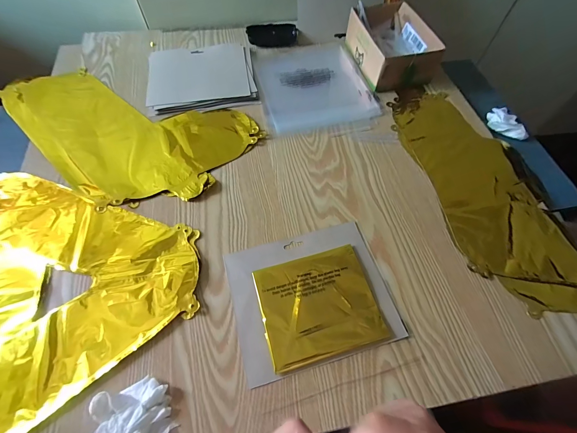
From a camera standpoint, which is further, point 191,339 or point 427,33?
point 427,33

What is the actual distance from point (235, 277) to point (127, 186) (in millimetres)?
233

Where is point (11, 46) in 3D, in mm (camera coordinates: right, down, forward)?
(-768, -470, 796)

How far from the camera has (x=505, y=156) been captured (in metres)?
0.507

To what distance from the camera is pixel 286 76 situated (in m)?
0.599

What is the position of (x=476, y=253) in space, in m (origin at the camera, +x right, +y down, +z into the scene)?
(0.260, 0.051, 0.397)

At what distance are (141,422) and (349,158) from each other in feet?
1.456

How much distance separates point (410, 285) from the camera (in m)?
0.377

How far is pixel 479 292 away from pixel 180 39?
0.773 meters

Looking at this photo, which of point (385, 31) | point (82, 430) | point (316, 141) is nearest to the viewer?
point (82, 430)

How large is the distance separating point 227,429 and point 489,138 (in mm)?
596

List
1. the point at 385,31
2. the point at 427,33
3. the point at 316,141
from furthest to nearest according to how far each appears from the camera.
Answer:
1. the point at 385,31
2. the point at 427,33
3. the point at 316,141

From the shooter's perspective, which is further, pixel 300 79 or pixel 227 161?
pixel 300 79

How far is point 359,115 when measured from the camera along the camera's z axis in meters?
0.539

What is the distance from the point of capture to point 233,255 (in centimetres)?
39.5

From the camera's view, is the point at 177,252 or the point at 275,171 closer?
the point at 177,252

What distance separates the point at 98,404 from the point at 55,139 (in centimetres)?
43.7

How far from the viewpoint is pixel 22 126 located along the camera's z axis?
0.506 m

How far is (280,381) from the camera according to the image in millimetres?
319

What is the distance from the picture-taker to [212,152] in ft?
1.600

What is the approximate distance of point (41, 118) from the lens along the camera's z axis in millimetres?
519

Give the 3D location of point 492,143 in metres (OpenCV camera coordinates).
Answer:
(0.364, -0.131, 0.512)

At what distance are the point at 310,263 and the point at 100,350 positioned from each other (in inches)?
10.60
